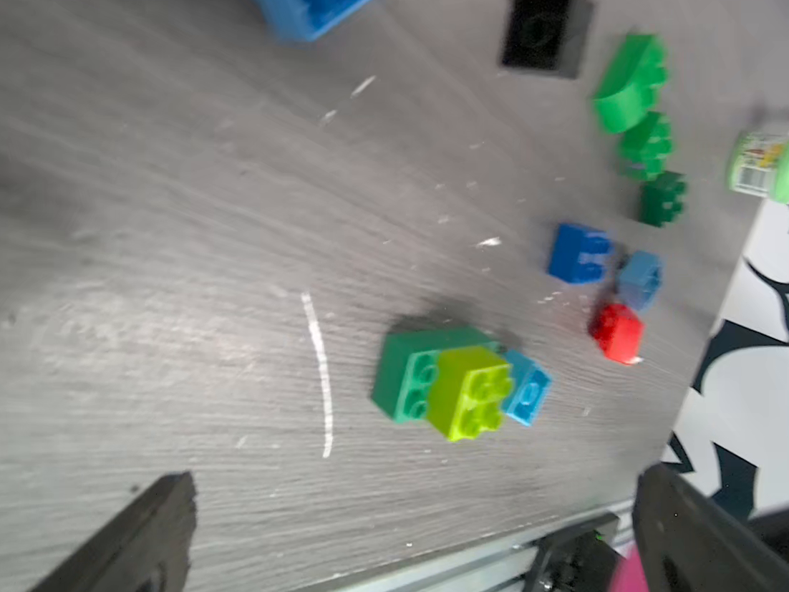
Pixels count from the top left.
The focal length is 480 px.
Q1. How far left or right of the fingertips is the small blue brick at 581,251? In centimeters, please. Don't use digits.
A1. Right: ten centimetres

Q2. In gripper-forward terms, how far away is the green brick at 409,367 from the tips? In centimeters, please. Don't use digits.
A2. Ten centimetres

Q3. Tell me how much farther the gripper must advance to line up with the small blue brick at 581,251. In centimeters, please. Don't use digits.
A3. Nineteen centimetres

